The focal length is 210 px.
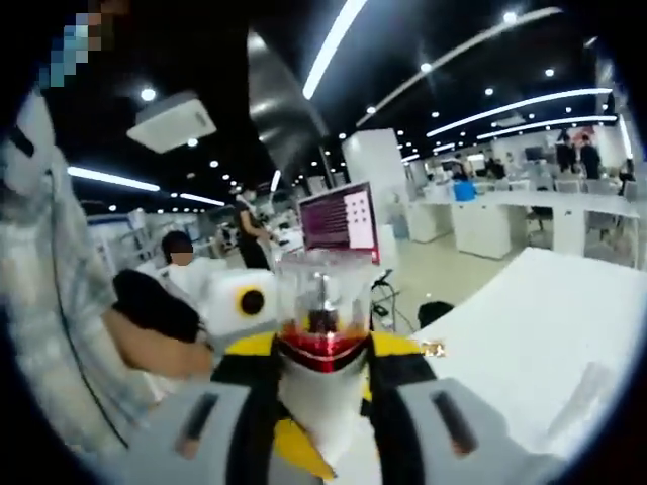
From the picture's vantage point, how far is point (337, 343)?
8.7 cm

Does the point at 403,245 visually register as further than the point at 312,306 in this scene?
Yes

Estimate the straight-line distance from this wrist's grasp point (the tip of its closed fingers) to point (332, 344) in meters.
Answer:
0.043

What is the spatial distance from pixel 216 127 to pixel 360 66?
2097 mm

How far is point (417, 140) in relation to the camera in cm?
477.1

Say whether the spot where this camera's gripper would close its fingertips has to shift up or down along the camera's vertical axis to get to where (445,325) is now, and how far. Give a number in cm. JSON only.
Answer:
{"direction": "down", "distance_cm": 18.5}

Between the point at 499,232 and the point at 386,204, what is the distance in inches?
103.20

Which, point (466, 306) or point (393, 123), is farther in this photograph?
point (393, 123)

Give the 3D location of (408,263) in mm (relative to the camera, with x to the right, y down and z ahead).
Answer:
(1212, 321, 2847)

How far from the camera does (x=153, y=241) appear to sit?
4001mm

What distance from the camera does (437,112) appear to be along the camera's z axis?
3.599m

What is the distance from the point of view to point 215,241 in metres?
5.171

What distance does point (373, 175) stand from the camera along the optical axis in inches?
169.31

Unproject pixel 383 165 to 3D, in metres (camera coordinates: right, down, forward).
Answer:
(1.310, -1.663, 4.325)

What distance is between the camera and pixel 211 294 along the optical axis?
14.7 centimetres

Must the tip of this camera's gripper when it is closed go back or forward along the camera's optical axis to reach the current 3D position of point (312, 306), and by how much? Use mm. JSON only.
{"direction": "back", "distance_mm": 42}

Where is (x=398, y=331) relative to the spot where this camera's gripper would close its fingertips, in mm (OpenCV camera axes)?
(602, 694, 1421)

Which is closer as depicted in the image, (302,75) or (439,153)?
(302,75)

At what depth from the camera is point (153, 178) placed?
10.988 ft

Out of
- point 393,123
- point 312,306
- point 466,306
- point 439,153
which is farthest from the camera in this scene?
point 439,153

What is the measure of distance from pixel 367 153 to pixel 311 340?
4.728 metres

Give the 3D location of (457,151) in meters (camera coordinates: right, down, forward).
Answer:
(3.793, -2.554, 4.759)

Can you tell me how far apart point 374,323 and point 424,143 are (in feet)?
16.448

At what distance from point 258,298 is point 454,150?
21.246ft

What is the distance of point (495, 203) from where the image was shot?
1.850 meters

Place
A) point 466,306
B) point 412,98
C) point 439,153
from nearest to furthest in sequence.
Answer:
point 466,306
point 412,98
point 439,153

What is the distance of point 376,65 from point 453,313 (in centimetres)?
304.2
